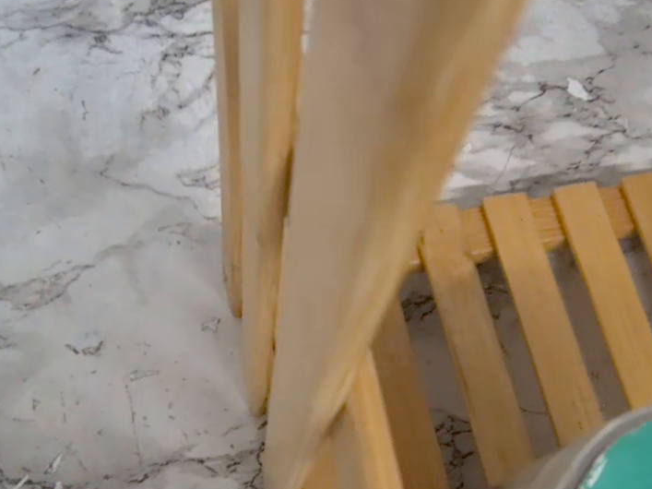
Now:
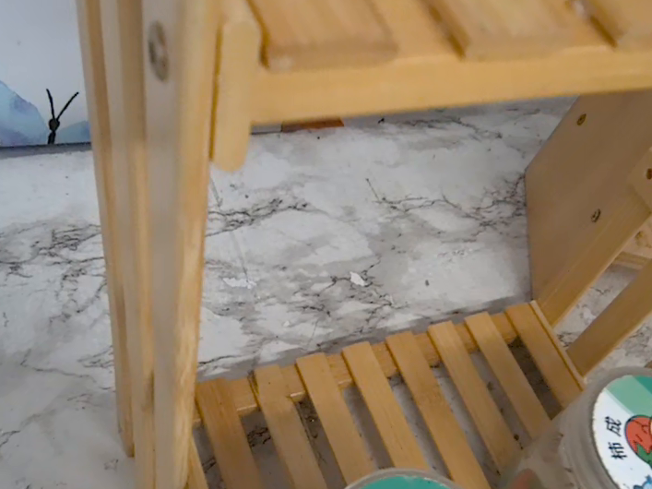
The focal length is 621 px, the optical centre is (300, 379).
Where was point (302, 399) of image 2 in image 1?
[486, 259]
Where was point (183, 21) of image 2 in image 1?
out of view
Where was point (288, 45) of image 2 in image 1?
out of view
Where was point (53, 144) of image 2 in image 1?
out of view
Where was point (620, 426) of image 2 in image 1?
out of view
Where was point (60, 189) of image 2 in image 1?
out of view
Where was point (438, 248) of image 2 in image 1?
out of view
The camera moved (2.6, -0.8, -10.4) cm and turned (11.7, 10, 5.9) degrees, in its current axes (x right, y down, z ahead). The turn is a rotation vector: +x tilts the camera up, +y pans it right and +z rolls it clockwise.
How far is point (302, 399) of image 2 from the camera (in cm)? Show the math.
Same point in image 1: (486, 259)
Lens distortion: small, but non-square pixels can throw off triangulation
Depth: about 36.7 cm
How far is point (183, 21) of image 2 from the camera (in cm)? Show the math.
Same point in image 1: out of view, so can't triangulate
Depth: about 7.2 cm
